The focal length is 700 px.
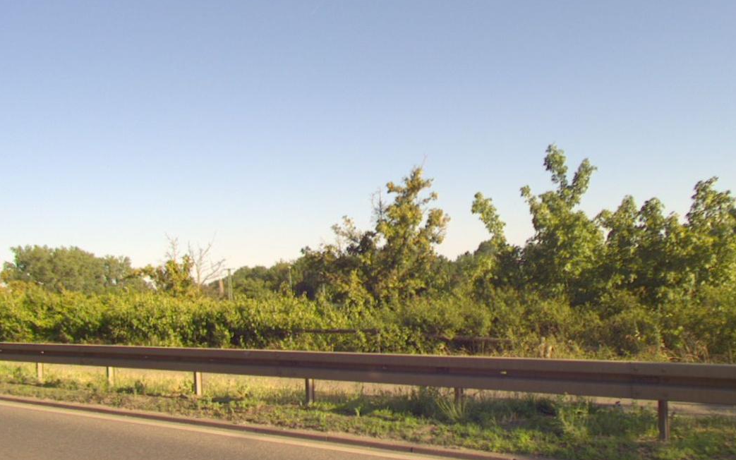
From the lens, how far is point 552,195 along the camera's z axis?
14085mm

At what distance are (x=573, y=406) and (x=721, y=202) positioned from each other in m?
4.74

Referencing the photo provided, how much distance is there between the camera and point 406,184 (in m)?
16.3

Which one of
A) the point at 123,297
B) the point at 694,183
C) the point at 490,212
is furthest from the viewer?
the point at 123,297

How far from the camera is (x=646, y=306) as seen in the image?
1107 centimetres

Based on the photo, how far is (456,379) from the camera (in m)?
6.61

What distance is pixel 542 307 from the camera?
11654 mm

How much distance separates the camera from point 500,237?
13.9m

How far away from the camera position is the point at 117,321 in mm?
16860

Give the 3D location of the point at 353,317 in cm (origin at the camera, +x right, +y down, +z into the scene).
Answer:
(-28, 171, 1401)

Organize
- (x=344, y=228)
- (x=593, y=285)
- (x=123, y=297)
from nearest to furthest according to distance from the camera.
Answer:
(x=593, y=285), (x=344, y=228), (x=123, y=297)

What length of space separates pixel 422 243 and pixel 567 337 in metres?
4.17

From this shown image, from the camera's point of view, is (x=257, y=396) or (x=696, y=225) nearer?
(x=257, y=396)

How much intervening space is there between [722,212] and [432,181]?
644 centimetres

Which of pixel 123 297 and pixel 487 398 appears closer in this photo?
pixel 487 398

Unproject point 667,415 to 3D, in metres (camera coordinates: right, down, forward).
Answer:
(2.90, 1.74, 6.68)

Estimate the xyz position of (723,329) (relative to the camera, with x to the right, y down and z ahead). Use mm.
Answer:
(4966, 1355, 9713)

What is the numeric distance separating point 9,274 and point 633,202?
91.1 feet

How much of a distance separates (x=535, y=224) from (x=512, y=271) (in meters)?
1.48

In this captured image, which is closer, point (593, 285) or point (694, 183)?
point (694, 183)

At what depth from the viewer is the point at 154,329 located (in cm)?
1625

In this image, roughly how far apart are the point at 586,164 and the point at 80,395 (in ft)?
33.6

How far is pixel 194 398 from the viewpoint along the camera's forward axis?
347 inches
